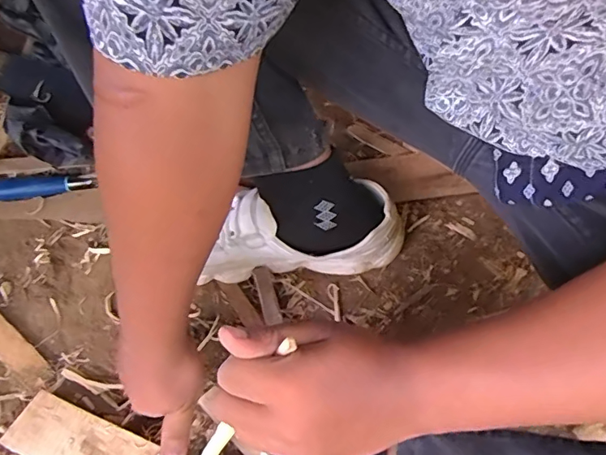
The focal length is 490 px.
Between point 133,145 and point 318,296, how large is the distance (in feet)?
1.149

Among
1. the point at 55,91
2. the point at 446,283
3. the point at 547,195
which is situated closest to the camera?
the point at 547,195

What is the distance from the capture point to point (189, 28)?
0.210 m

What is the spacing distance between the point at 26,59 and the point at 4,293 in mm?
330

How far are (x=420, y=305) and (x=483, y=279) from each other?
7.5cm

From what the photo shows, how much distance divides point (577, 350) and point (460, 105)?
0.149 meters

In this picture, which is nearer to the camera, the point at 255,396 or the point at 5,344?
the point at 255,396

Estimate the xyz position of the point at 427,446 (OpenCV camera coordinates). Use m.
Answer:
(0.080, 0.141, 0.322)

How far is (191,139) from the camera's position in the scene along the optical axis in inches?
9.73

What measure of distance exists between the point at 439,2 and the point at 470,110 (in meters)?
0.087

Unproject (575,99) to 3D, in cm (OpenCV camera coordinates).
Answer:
(12.3, -5.8, 22.8)

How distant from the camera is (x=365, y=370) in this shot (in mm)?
289

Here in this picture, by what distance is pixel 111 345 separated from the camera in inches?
20.85

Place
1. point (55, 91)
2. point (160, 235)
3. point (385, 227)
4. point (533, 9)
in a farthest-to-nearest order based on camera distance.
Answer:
1. point (55, 91)
2. point (385, 227)
3. point (160, 235)
4. point (533, 9)

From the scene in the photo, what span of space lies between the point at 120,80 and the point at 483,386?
241 millimetres

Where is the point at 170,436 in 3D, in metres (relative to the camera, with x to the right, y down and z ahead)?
(-0.114, 0.179, 0.419)

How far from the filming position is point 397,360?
0.291 meters

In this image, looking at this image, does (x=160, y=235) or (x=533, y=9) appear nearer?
(x=533, y=9)

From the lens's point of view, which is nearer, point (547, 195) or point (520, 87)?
point (520, 87)

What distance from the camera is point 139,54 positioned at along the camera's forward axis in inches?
8.37

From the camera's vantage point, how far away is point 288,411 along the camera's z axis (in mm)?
281

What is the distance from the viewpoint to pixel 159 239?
0.273m

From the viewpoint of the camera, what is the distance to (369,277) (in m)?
0.560
